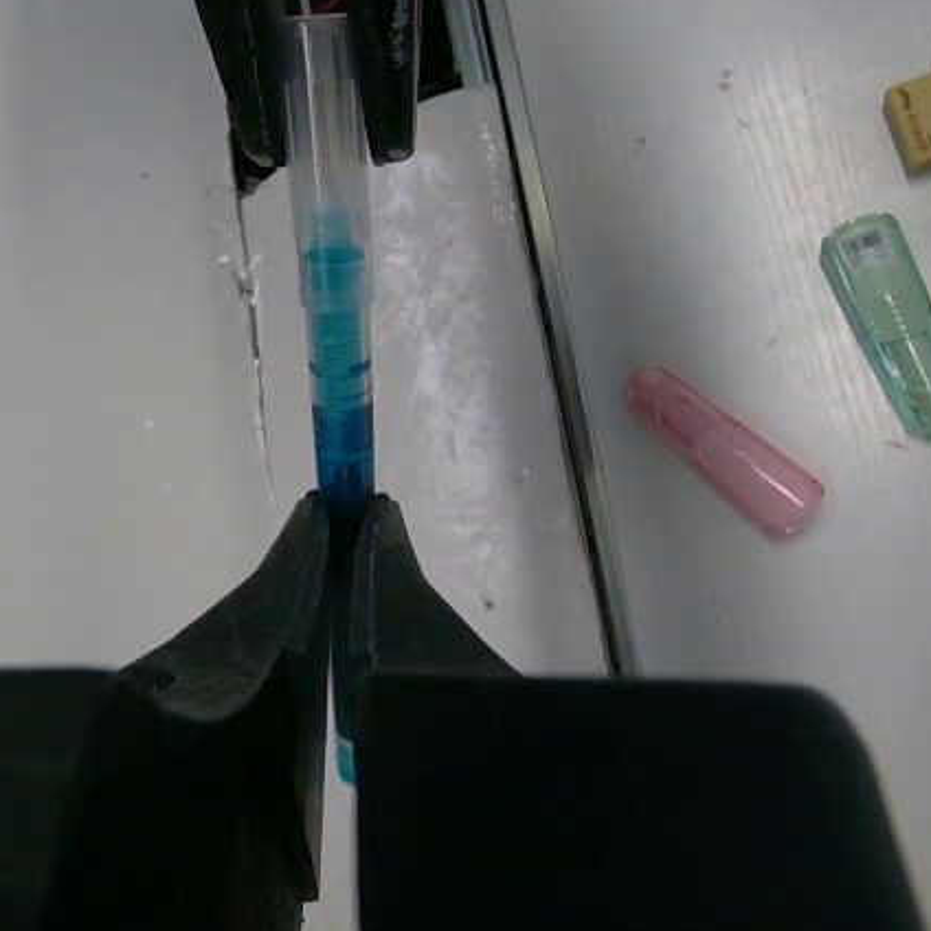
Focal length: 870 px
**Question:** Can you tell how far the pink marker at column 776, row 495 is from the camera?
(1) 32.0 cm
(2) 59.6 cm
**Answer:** (1) 32.0 cm

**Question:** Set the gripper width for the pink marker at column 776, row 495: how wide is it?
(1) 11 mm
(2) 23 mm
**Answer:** (2) 23 mm

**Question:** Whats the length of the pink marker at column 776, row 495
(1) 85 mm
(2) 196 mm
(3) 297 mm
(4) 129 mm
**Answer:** (1) 85 mm

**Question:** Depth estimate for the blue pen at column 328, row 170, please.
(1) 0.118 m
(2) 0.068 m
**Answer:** (1) 0.118 m

